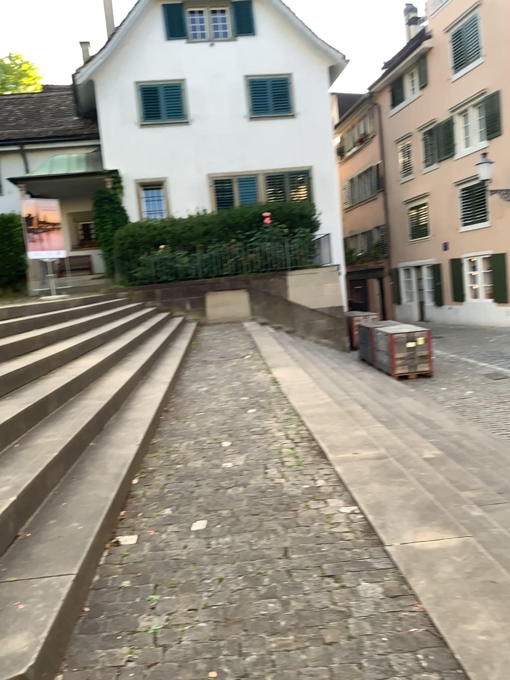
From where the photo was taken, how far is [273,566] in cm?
219

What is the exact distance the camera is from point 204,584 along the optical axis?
2.10 meters

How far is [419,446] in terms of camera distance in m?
3.83

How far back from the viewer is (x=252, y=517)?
263 cm

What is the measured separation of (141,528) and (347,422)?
1964 mm

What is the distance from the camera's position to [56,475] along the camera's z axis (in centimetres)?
281

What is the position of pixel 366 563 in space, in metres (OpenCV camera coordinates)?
(0.43, 0.87, 2.15)

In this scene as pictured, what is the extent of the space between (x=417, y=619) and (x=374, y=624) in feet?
0.44

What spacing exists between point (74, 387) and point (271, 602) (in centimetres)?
290

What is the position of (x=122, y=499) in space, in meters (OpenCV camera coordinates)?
(-0.63, 0.80, 2.73)

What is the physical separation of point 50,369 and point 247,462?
2.12 meters

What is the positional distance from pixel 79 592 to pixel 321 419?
8.39 feet

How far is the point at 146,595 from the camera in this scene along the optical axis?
2.05m

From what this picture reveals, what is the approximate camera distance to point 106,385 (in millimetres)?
4781

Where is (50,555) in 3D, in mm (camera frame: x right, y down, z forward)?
(-759, 831, 2125)

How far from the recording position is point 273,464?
3.34m

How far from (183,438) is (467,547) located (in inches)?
87.9

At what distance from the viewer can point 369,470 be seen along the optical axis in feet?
10.3
